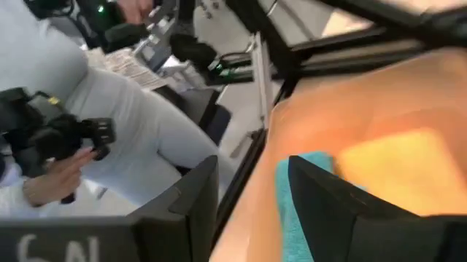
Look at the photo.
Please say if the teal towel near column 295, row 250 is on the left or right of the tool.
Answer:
right
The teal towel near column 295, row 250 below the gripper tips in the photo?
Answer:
yes
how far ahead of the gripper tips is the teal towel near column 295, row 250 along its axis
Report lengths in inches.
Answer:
2.0
